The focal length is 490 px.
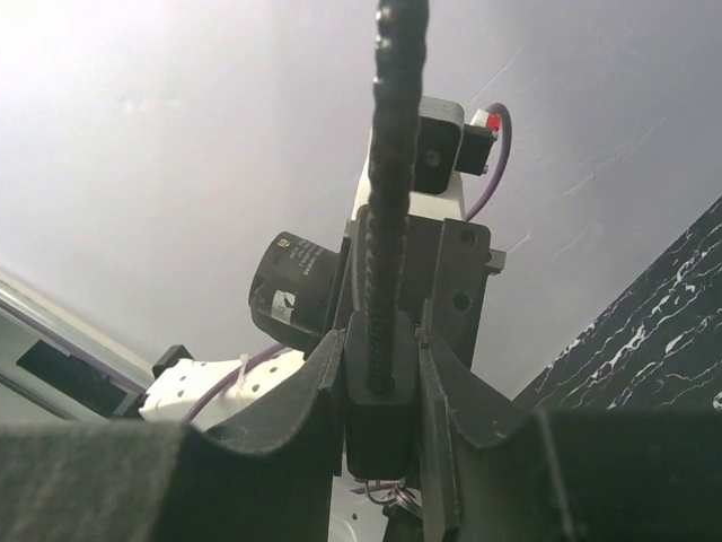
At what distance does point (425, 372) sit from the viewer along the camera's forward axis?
0.109 meters

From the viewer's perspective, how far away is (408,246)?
0.227 meters

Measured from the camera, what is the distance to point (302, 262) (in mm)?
313

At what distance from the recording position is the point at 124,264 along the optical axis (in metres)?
0.806

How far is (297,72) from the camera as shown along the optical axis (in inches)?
26.33

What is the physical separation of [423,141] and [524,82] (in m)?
0.484

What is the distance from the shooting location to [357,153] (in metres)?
0.696

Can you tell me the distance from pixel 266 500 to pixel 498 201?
68.4 cm

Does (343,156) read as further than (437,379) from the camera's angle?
Yes

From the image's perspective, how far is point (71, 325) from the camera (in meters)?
0.841

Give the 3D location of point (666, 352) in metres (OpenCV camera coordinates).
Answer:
(0.340, 0.091, 0.521)

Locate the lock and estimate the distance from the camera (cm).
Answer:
[379, 384], 11.3 cm

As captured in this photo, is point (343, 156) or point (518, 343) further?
point (518, 343)

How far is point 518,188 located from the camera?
68.5 cm

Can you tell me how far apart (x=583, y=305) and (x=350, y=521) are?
46.6 centimetres

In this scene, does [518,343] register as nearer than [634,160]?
No

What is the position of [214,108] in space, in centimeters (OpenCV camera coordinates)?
(-20.4, -22.7, 70.0)

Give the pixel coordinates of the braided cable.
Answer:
(396,124)

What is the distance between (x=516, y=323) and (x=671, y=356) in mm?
268
